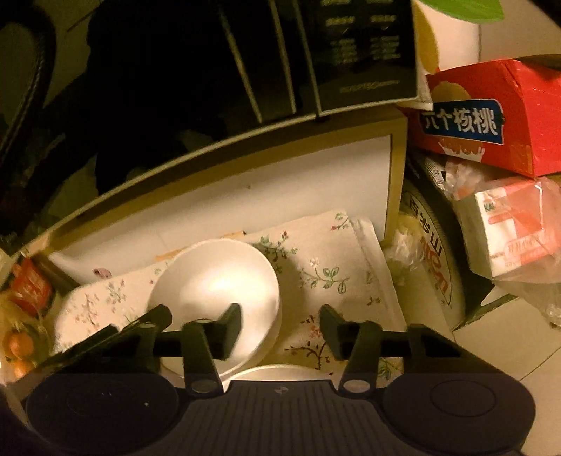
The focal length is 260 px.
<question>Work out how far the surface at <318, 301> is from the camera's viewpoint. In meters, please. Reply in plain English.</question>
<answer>The estimated depth of the surface at <318, 301> from the camera is 0.210 meters.</answer>
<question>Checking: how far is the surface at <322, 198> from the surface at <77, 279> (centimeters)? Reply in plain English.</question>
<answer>The surface at <77, 279> lies at a distance from the surface at <322, 198> of about 37.6 centimeters.</answer>
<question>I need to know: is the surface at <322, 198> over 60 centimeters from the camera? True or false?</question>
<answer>False.</answer>
